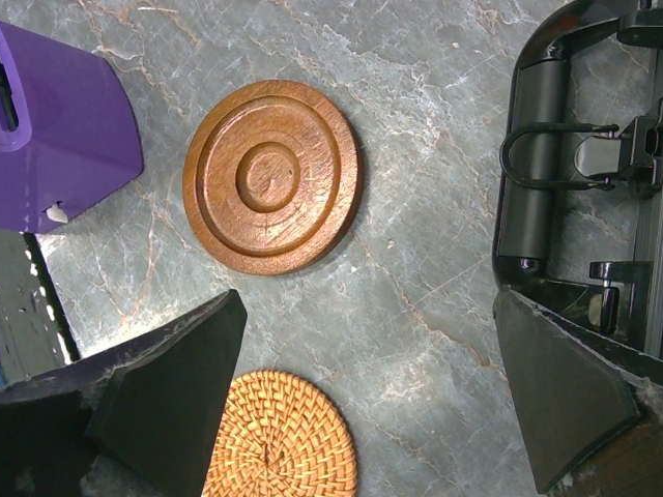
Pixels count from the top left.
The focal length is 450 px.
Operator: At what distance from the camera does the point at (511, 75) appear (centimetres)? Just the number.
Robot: 22
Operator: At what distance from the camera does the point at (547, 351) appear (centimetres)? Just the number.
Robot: 10
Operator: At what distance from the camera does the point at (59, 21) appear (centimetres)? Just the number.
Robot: 34
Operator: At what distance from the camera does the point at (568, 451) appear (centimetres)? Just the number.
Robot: 9
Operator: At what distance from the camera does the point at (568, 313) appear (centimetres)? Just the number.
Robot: 17
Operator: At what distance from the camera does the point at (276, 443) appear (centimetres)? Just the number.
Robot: 25
